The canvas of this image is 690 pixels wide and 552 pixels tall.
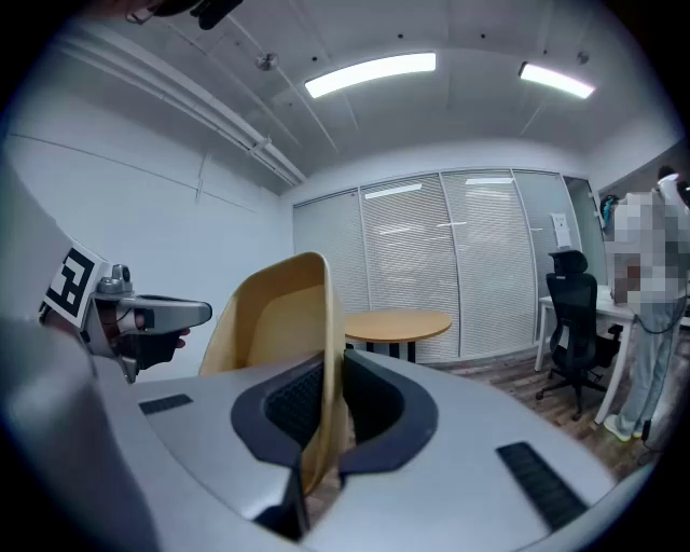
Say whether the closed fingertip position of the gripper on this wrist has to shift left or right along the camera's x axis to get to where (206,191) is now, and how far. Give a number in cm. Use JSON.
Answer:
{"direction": "left", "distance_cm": 161.0}

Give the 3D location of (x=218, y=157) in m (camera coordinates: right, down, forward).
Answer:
(-1.670, -1.522, 1.554)

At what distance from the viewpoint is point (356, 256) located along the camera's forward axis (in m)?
2.128

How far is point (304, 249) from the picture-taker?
2.389 m

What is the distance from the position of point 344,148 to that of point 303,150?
0.807 m

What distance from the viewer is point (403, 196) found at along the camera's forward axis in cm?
194.2

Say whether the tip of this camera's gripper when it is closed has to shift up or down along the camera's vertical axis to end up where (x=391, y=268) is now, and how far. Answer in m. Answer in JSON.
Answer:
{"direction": "up", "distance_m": 0.104}

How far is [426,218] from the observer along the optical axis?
1.846 meters

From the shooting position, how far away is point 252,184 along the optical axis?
6.834 feet

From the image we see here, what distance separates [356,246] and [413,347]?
1386 mm

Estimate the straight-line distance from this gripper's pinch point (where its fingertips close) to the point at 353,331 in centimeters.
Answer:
105.7

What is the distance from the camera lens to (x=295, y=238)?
8.037 feet

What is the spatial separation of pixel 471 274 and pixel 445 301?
45.1 centimetres

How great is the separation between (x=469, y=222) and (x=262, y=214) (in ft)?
9.274

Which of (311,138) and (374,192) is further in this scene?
(311,138)

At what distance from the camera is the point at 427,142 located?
1820mm

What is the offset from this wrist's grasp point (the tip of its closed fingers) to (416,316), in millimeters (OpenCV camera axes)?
(650, 336, 1257)

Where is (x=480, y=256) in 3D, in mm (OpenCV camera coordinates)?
(1618, -204, 1614)

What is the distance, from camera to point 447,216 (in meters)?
1.755

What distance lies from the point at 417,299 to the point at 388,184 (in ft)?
5.066

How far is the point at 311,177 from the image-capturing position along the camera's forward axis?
2402 mm

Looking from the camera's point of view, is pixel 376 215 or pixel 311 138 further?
pixel 311 138

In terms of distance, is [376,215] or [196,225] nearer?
[196,225]

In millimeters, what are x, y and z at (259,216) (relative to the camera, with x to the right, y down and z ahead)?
(-1251, -833, 2153)

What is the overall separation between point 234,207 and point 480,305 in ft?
10.813

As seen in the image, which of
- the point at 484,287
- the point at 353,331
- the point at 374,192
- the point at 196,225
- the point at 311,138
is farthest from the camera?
the point at 311,138

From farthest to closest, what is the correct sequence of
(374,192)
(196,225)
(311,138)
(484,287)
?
(311,138)
(374,192)
(484,287)
(196,225)
